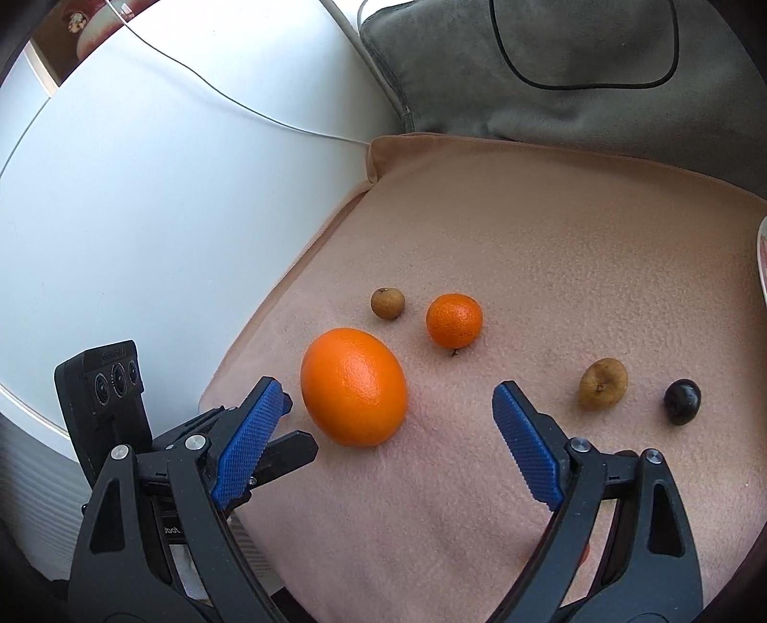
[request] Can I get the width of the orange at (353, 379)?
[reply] 2.4 in
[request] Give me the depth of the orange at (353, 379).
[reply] 6.0 in
